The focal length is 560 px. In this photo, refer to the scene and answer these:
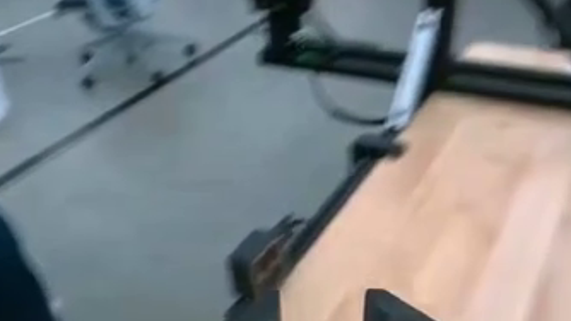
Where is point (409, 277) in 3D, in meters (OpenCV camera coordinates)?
(0.109, 0.103, 0.482)

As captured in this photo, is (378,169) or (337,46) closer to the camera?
(378,169)

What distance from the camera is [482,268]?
0.483 meters

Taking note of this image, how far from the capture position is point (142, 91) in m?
2.919

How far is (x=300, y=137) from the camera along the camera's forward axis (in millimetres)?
2399

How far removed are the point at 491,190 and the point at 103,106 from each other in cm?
251.4

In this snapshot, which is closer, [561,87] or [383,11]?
[561,87]

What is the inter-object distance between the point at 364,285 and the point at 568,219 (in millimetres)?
213

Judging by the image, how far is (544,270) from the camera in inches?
18.69

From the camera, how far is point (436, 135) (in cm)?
67.9

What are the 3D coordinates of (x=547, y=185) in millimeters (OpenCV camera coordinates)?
(270, 26, 575)

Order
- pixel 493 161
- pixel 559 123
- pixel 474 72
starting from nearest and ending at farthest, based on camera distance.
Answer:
pixel 493 161
pixel 559 123
pixel 474 72

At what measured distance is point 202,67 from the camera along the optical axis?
3.128m

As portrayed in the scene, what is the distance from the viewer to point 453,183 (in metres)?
0.592

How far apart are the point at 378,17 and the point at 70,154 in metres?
2.048

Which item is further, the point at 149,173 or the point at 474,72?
the point at 149,173

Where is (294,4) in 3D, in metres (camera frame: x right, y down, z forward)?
(0.013, -0.226, 0.836)

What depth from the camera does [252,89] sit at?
283.9cm

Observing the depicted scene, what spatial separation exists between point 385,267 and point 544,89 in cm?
37.2

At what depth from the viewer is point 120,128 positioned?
260.0 cm

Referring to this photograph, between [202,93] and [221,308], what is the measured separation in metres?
1.501

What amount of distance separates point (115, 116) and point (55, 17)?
182.7cm

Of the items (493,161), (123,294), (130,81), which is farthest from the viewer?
(130,81)
